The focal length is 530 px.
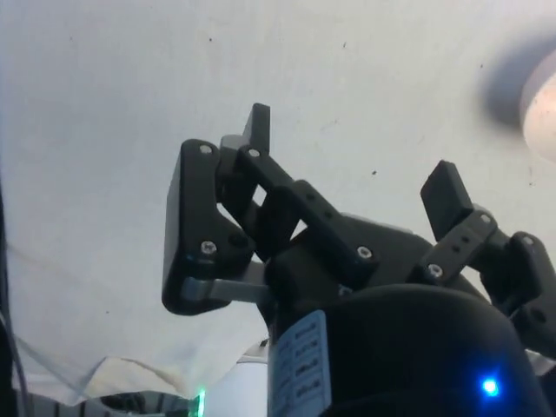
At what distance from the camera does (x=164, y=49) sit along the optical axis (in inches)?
18.14

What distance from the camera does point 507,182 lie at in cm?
57.6

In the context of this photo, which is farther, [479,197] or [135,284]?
[135,284]

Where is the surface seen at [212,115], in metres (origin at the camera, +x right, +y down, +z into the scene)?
(-0.065, -0.099, 0.507)

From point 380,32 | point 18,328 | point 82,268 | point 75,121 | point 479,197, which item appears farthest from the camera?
point 18,328

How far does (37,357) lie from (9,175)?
13.52 inches

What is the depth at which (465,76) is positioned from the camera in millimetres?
489

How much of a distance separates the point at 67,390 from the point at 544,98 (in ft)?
2.51

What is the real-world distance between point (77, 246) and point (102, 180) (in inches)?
4.30

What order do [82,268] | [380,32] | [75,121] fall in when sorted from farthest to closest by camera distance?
[82,268] → [75,121] → [380,32]

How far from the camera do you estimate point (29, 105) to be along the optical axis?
1.618ft

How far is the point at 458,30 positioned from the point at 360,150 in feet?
0.47

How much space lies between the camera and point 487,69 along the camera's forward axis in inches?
19.05

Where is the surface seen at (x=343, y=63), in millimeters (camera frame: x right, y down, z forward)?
(57, -138, 475)

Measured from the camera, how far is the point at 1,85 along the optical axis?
0.48 meters

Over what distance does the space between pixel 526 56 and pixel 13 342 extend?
720mm

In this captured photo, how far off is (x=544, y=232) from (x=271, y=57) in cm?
39.1

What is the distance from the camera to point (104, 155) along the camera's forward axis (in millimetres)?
535

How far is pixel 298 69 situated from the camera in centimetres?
47.7

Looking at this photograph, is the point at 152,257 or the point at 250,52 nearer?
the point at 250,52

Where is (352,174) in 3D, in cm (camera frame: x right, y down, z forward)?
(7.7, -4.6, 56.1)

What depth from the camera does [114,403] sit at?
2.808 ft
